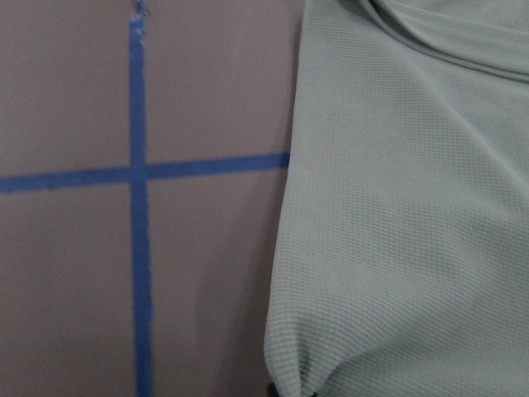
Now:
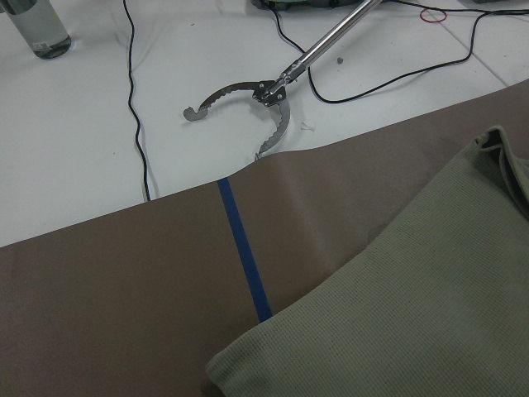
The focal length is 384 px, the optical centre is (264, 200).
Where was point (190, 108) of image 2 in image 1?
out of view
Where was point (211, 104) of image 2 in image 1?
out of view
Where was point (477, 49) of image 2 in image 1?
out of view
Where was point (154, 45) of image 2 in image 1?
out of view
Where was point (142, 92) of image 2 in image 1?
out of view
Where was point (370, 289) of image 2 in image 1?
out of view
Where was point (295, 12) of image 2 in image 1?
out of view
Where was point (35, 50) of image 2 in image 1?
out of view
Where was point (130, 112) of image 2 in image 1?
out of view
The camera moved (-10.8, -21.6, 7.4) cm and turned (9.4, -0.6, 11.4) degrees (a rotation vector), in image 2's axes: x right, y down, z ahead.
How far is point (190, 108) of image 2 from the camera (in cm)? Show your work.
Same point in image 1: out of view, so can't triangulate
Depth by eye ≈ 54.3 cm
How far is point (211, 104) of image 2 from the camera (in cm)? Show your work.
Same point in image 1: out of view, so can't triangulate
Depth by eye ≈ 55.0 cm
